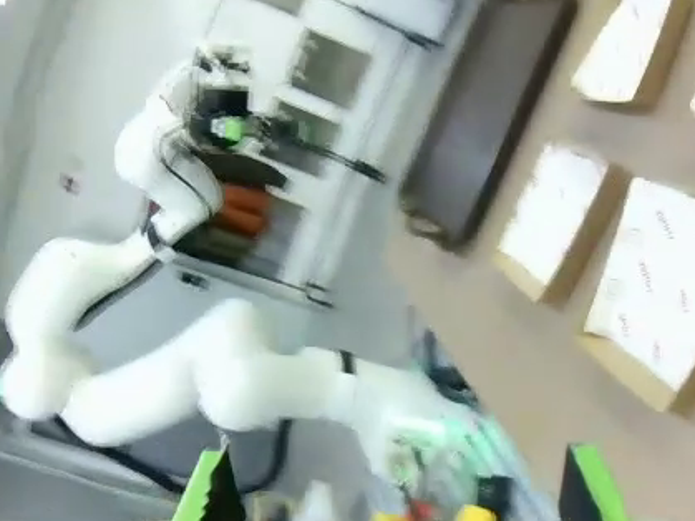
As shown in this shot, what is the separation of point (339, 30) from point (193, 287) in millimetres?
2049

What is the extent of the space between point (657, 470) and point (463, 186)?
51.5cm

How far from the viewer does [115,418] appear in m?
0.781

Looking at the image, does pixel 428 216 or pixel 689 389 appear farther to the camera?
pixel 428 216

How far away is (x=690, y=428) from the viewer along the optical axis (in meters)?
0.346

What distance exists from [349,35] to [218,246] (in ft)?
5.574

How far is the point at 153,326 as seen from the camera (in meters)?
4.186

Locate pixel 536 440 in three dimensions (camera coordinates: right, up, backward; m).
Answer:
(0.168, -0.160, -0.501)

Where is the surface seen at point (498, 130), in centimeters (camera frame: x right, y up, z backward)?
(19.6, 17.2, -76.0)

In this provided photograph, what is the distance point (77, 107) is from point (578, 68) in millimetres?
3806

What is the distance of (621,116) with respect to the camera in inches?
20.79

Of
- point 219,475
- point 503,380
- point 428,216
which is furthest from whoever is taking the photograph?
point 428,216

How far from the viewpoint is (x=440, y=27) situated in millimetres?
4028

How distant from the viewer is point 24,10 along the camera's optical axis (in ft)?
9.179

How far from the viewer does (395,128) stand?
13.675ft

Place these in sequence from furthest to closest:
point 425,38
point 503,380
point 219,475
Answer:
point 425,38
point 503,380
point 219,475

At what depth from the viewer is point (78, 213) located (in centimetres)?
390.5

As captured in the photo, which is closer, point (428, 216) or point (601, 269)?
point (601, 269)

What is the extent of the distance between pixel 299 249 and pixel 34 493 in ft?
8.073

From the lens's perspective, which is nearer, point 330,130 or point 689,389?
point 689,389

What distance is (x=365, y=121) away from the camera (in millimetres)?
4151

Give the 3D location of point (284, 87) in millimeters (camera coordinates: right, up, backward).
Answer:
(-435, 1176, -3965)

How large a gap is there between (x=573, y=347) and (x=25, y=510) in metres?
3.505
